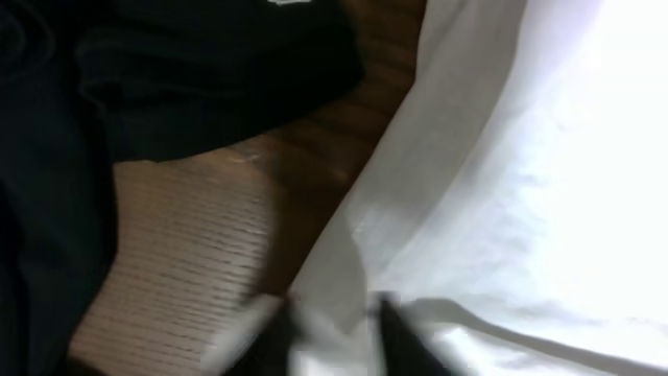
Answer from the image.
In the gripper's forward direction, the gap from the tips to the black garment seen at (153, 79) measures 2.2 in.
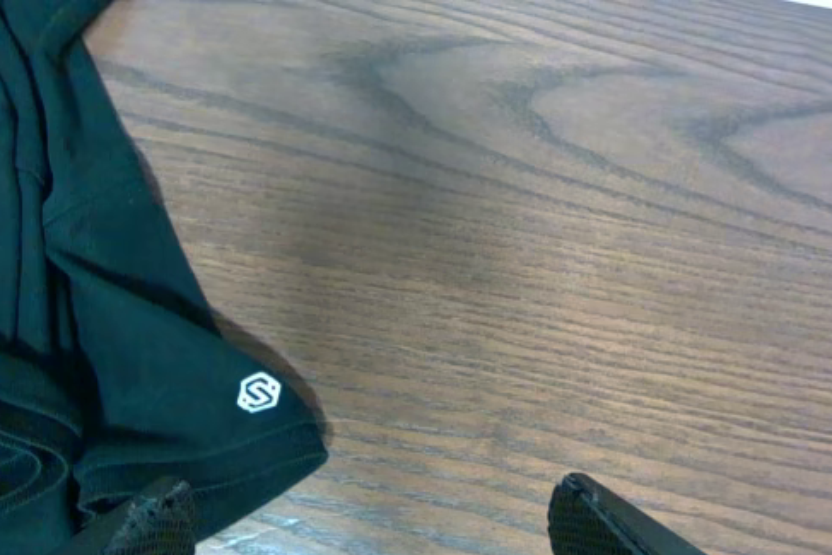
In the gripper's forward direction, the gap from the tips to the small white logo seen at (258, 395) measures 5.0 in.
